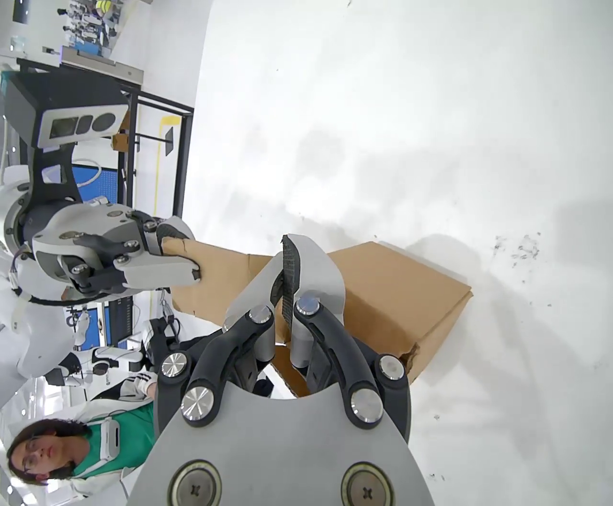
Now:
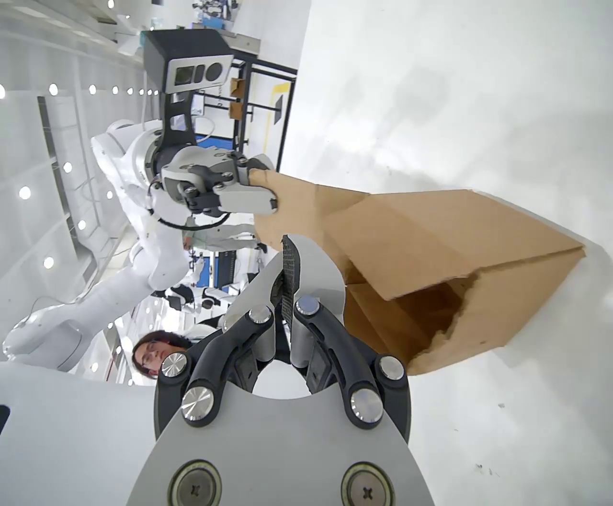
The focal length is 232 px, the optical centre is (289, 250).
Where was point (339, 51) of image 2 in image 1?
[239, 102]
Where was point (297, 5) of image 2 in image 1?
[185, 43]
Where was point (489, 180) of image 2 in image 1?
[386, 229]
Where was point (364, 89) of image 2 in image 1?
[268, 141]
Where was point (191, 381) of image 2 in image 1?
on the gripper
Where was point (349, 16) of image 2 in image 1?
[246, 72]
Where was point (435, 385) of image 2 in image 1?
hidden
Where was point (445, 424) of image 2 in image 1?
hidden
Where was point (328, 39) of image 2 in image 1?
[226, 88]
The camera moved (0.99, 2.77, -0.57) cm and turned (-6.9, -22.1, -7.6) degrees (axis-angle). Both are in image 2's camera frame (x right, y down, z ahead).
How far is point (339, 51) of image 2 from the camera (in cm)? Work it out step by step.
Match in image 1: (239, 102)
Lens distortion: too large to triangulate
Depth ≈ 32.9 cm
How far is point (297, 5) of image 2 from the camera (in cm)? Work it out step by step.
Match in image 1: (185, 43)
Lens distortion: too large to triangulate
Depth ≈ 217.5 cm
